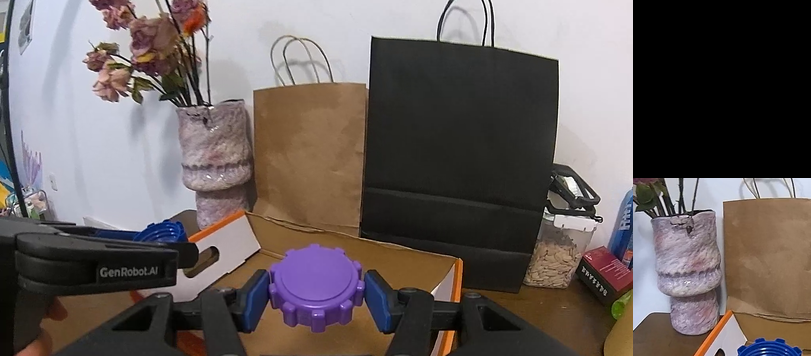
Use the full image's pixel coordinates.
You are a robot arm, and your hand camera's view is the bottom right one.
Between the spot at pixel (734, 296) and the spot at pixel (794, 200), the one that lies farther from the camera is the spot at pixel (734, 296).
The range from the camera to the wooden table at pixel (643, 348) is 39.8cm.
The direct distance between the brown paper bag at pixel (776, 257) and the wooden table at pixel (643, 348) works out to 31.0cm.
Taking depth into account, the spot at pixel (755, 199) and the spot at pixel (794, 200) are 7.1cm apart.
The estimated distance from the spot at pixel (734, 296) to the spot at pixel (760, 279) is 7.4cm.
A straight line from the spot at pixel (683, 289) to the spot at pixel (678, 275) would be 2.7cm long.
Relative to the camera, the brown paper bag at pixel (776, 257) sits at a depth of 38.8cm.
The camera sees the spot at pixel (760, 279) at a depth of 40.6cm.
